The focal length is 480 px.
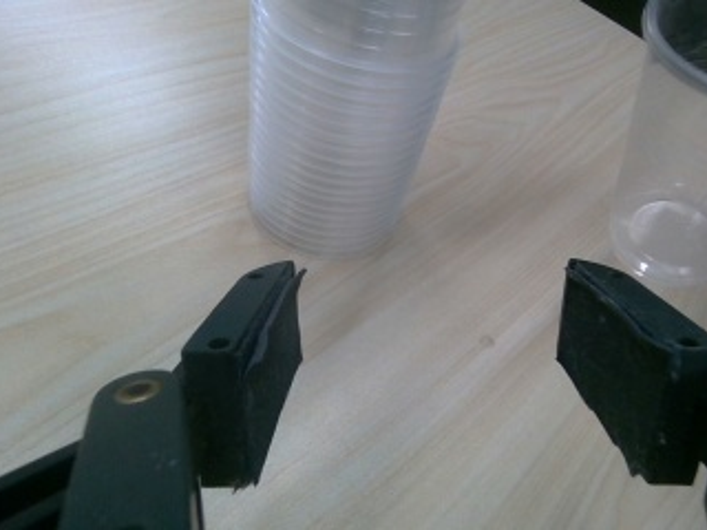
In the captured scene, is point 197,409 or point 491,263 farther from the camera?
point 491,263

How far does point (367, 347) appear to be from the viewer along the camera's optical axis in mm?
189

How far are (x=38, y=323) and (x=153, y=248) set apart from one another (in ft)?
0.155

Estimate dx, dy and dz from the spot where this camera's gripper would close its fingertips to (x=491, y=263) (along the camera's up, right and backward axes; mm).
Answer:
(8, 50, -116)

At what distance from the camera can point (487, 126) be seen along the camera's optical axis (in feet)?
0.976

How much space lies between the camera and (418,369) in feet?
0.614

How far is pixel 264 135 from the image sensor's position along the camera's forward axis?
6.93 inches

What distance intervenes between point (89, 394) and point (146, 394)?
110mm

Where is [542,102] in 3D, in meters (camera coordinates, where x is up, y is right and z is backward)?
(0.115, 0.134, -0.331)

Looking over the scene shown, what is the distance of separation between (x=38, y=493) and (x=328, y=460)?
110 millimetres

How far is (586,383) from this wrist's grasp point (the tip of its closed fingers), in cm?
3.9

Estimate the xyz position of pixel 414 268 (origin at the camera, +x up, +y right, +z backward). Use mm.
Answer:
(-2, 28, -218)

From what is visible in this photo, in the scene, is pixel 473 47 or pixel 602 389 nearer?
pixel 602 389

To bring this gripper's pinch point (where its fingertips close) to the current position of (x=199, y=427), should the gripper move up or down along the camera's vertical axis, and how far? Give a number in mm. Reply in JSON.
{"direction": "down", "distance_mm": 17}

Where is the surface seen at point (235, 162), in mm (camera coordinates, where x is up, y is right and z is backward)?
(50, -57, -236)

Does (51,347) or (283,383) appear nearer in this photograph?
(283,383)

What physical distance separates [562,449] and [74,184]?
22.7 cm

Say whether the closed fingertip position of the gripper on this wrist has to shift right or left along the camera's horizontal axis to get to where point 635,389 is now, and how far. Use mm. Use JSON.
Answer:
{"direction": "right", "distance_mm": 28}

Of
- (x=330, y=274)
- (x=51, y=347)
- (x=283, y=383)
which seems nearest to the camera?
(x=283, y=383)

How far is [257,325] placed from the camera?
0.079m

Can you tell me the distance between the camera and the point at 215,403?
0.236ft

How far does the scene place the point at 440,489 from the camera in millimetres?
162

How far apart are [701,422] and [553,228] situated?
199 mm

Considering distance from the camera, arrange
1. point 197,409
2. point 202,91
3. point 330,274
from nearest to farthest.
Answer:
point 197,409 → point 330,274 → point 202,91

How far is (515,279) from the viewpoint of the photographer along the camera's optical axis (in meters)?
0.225

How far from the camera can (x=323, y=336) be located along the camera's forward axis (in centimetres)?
18.9

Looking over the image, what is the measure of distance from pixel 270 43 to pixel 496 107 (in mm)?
209
